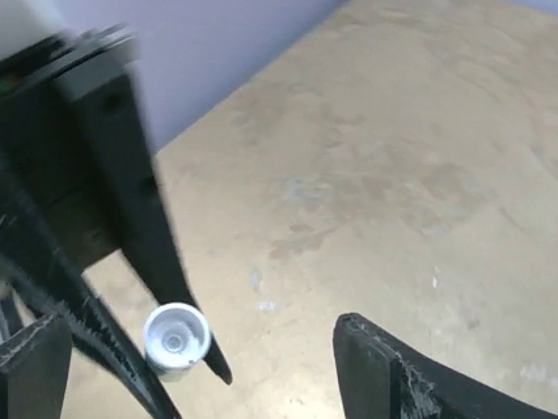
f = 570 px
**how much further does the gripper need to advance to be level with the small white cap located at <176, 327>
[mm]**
28 millimeters

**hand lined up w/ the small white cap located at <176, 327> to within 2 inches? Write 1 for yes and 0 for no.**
1

